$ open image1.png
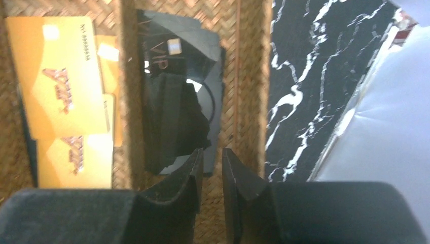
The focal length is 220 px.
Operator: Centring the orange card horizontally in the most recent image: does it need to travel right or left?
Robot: right
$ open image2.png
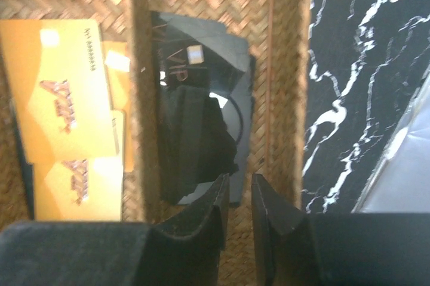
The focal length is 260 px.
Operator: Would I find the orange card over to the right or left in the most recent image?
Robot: left
